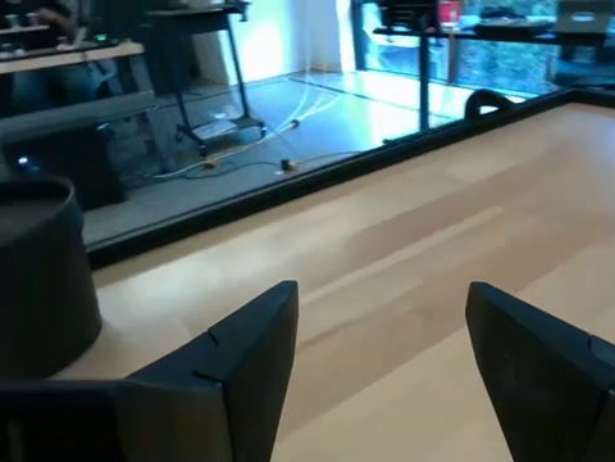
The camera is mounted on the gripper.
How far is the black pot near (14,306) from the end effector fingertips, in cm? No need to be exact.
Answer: Around 22 cm.
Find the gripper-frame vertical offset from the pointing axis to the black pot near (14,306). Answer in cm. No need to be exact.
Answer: 6 cm down.
